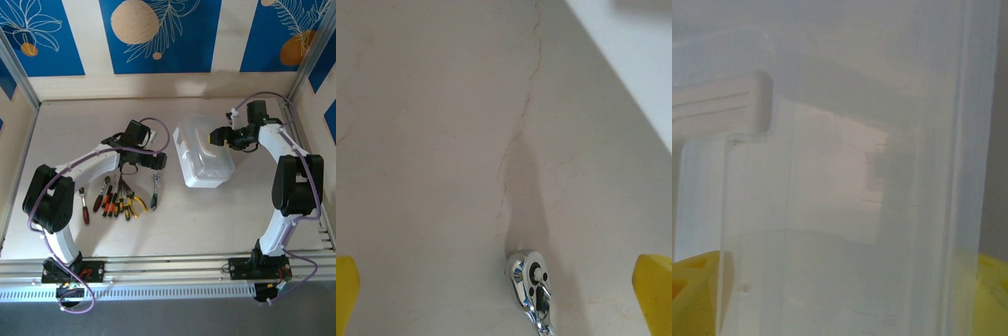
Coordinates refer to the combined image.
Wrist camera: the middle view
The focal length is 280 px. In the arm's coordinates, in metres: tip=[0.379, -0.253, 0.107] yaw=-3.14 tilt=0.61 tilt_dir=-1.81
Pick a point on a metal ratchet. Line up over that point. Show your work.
Metal ratchet: pixel (530, 281)
Where the gripper would land: (472, 240)
Gap right in the image ≈ 0.033 m
Gap up in the image ≈ -0.022 m
Image right, in the arm's axes = (cos(yaw), sin(yaw)) = (cos(-3.14), sin(-3.14)) = (-1.000, -0.002)
Image up, in the arm's axes = (-sin(yaw), cos(yaw)) = (0.002, -1.000)
Move = gap right × image right + gap up × image up = 0.033 × (-1.000, -0.002) + (-0.022) × (0.002, -1.000) = (-0.033, 0.022) m
Target = tip + move = (0.379, -0.253) + (-0.033, 0.022) = (0.346, -0.231) m
Length of the move = √((-0.033)² + 0.022²) = 0.040 m
Lined up before moving (within 0.02 m)? 0.040 ≥ 0.02, so no
